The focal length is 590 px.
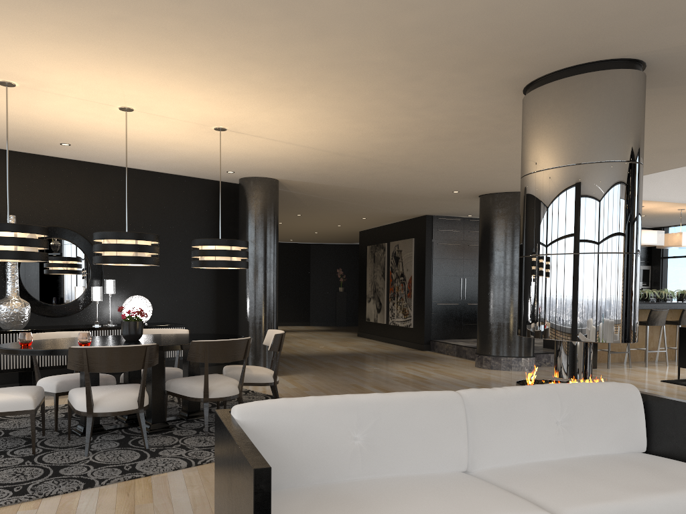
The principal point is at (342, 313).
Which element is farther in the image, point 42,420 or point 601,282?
point 42,420

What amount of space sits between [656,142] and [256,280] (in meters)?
4.97

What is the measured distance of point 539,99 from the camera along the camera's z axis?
4.16 meters

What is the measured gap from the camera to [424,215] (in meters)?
11.9

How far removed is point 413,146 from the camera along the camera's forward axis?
6.20 meters

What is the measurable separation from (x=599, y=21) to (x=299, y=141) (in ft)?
11.0

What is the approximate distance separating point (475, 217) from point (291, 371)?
18.5 feet

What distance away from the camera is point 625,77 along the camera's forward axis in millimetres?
3813

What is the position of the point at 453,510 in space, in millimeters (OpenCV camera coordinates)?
(359, 641, 1926)

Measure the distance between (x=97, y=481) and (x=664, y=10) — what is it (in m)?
4.23

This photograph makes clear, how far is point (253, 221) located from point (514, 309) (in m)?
4.15

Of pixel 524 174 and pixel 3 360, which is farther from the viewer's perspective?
pixel 3 360

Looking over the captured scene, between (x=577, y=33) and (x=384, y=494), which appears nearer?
(x=384, y=494)

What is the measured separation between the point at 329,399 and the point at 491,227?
7.41m

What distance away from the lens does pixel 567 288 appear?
4.00 metres

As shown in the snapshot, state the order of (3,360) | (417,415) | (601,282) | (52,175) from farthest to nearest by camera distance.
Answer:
(52,175)
(3,360)
(601,282)
(417,415)

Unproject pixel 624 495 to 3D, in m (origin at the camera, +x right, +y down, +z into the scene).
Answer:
(0.99, 0.64, 2.08)

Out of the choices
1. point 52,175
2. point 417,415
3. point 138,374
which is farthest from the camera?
point 52,175

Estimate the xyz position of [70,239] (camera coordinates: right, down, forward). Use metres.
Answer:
(-3.22, -0.87, 7.00)

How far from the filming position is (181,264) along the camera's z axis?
7988 millimetres

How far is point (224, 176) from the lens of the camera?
26.2 feet

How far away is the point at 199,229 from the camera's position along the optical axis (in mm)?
8139

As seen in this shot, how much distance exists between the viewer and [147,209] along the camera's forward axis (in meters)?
7.63
